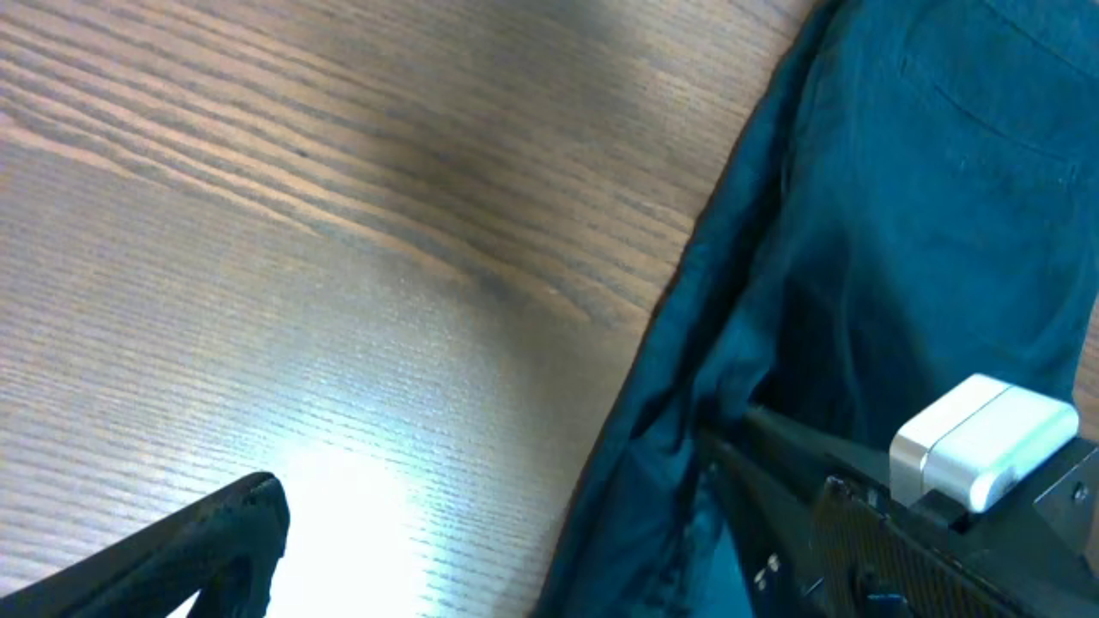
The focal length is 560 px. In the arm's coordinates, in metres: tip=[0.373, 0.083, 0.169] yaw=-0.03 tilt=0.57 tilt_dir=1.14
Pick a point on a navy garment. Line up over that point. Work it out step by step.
Navy garment: pixel (886, 275)
Spot straight below the gripper: (461, 401)
Gap right in the picture ~ 0.241 m
Gap up in the picture ~ 0.070 m
Picture right, in the arm's axes = (cos(yaw), sin(yaw)) = (cos(-0.03), sin(-0.03)) = (1.000, -0.030)
Picture up, in the arm's axes = (-sin(yaw), cos(yaw)) = (0.030, 1.000)
Move = gap right * picture right + gap up * picture up = 0.241 * (1.000, -0.030) + 0.070 * (0.030, 1.000) = (0.243, 0.063) m
Goal = tip + move = (0.373, 0.083) + (0.243, 0.063) = (0.616, 0.146) m
Length of the move = sqrt(0.243**2 + 0.063**2) = 0.251 m
Lined up already (within 0.02 m)? 0.251 >= 0.02, so no
